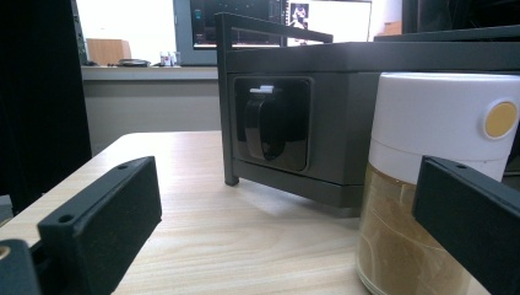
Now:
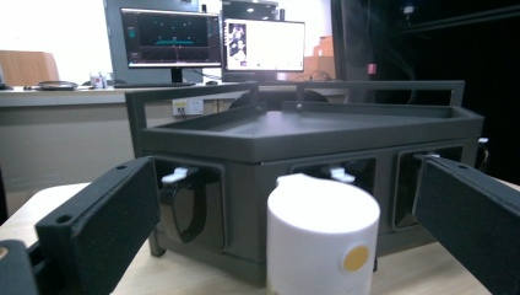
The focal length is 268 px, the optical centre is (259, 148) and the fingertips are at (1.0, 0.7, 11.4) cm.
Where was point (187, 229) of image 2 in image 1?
[268, 149]
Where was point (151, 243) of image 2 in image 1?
[226, 172]
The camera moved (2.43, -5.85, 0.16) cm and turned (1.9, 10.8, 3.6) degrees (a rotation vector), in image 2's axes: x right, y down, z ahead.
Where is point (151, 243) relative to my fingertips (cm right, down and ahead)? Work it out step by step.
Same point in image 1: (226, 172)
Lens distortion: small
Corrected for the turn = (226, 172) rotated by (-1.9, -10.8, -3.6) degrees = (175, 186)
Parallax in y = 186 - 243 = -57 px
Pixels from centre = 186 - 148 = 38 px
Depth = (focal length * move down - pixels from centre * move ahead) / parallax = (268 * (-5.85) - 38 * 0.16) / (-57) = (-1567.8 - 6.08) / (-57) = -1573.88 / (-57) = 27.6 cm
Right of the camera: about -11.3 cm
Down from the camera: about 10.0 cm
Offset = (right, down, depth) - fingertips = (-11.3, 10.0, 27.6) - (1.0, 0.7, 11.4) = (-12.3, 9.3, 16.2) cm
Is that point where the fingertips would close? no
